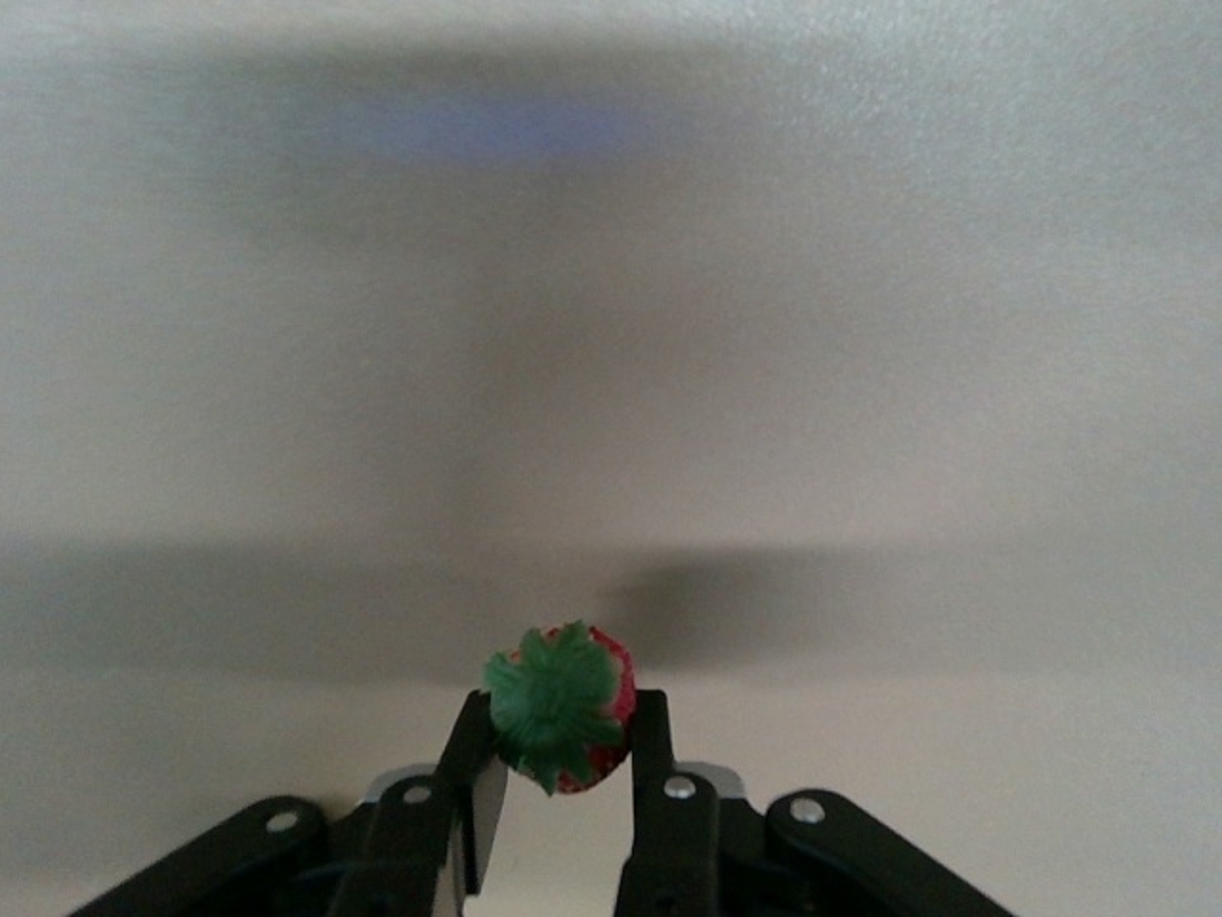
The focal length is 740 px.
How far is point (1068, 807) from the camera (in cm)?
20.3
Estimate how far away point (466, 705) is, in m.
0.152
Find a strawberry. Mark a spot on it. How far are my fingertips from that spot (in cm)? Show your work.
Where the fingertips would meet: pixel (567, 730), depth ≈ 16.4 cm
Strawberry: pixel (562, 688), depth ≈ 13.8 cm
Ahead = object depth − fingertip depth = 13.8 − 16.4 = -2.6 cm
Right of the fingertips ≈ 0.1 cm
Down from the fingertips ≈ -1.7 cm
Distance = √(ahead² + right² + down²) = √((-2.6)² + 0.1² + (-1.7)²) = 3.1 cm
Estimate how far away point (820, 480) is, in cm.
15.9
